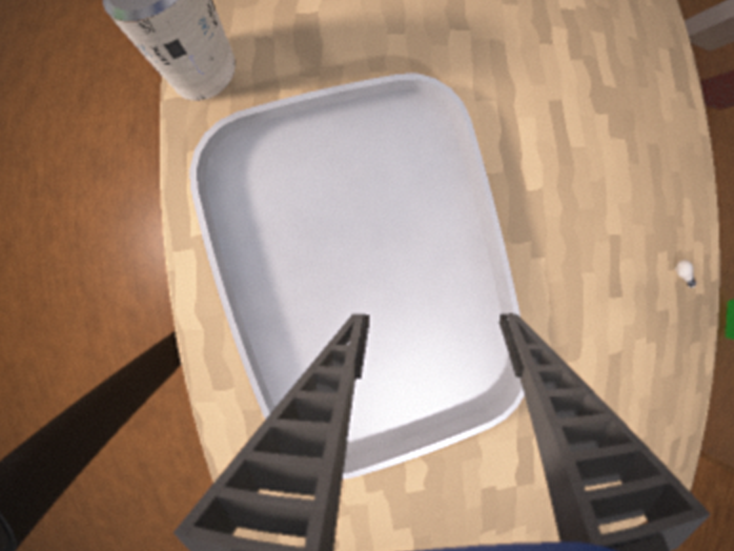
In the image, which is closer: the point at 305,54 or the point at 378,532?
the point at 305,54

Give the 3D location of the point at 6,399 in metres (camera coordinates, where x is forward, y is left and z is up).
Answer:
(1.024, 1.342, -0.463)

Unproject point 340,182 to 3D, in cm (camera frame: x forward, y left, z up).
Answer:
(29.0, 2.0, 6.8)

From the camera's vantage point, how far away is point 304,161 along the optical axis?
0.935 feet

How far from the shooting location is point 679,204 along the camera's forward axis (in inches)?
13.35

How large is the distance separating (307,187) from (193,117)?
0.11 metres

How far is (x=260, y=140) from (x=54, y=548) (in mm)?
1980

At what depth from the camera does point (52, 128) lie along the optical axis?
0.98 m

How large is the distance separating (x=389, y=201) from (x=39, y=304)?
4.373 feet

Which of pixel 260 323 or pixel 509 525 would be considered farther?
pixel 509 525

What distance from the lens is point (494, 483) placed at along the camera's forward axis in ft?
1.10

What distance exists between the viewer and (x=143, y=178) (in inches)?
41.19

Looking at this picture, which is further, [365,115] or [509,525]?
[509,525]

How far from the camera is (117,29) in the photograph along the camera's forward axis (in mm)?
977

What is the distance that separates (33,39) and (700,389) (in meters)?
1.99

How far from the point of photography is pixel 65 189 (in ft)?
3.31

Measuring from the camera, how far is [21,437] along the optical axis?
3.419 ft
